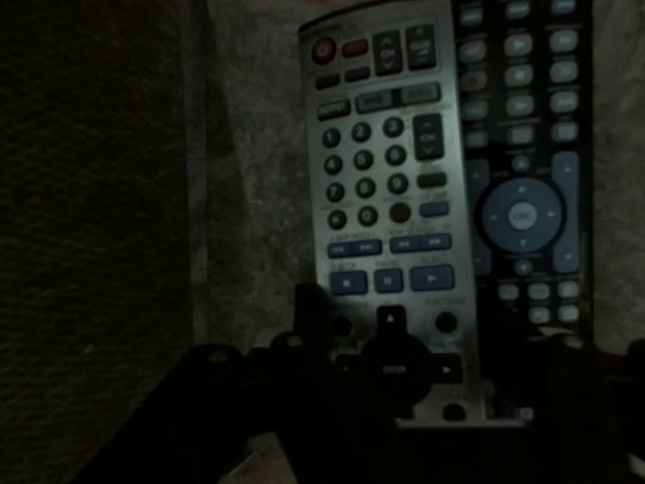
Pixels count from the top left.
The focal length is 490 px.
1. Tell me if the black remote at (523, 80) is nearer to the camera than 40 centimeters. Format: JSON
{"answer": true}
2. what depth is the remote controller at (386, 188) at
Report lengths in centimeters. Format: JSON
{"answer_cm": 16}
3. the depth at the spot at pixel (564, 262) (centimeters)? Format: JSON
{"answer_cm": 17}
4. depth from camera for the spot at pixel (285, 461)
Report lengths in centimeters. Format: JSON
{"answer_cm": 20}
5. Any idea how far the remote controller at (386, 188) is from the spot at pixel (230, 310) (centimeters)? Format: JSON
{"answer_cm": 9}
